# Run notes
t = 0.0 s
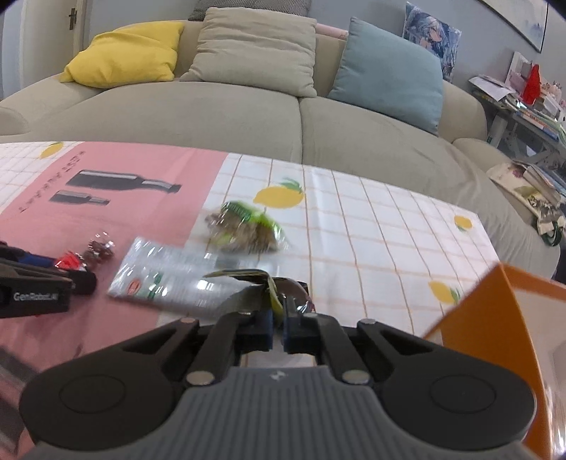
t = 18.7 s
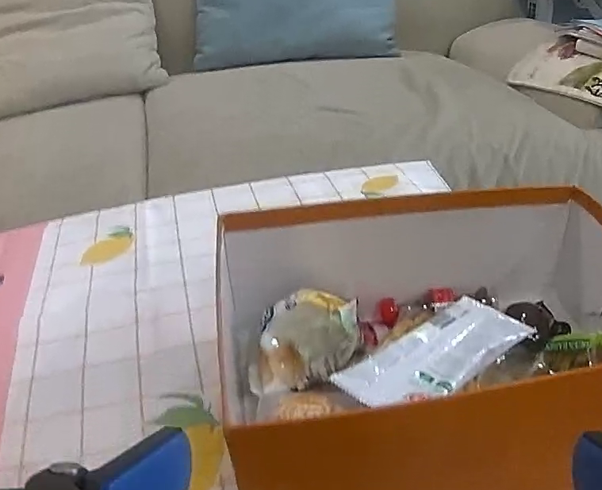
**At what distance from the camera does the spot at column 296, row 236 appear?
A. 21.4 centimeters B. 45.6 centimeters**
B.

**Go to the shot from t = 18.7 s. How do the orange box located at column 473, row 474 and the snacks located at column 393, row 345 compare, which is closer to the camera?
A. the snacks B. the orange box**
B.

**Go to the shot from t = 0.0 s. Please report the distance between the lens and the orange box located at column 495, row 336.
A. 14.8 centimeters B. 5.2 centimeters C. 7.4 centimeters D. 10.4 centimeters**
D.

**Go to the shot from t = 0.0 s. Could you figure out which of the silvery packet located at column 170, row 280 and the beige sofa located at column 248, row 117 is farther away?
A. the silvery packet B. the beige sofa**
B.

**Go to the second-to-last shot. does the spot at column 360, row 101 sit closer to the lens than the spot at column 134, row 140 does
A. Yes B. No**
B.

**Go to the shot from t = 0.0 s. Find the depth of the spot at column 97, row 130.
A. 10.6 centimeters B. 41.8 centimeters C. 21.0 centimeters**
B.

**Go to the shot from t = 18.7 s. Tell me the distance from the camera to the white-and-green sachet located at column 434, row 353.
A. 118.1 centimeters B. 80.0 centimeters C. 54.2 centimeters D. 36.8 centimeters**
D.

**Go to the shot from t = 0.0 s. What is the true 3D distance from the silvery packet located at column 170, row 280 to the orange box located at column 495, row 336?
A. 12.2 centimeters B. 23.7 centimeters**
B.

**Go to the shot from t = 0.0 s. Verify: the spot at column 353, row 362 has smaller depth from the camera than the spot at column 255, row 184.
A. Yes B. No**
A.

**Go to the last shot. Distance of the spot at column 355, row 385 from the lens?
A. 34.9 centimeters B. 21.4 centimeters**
A.

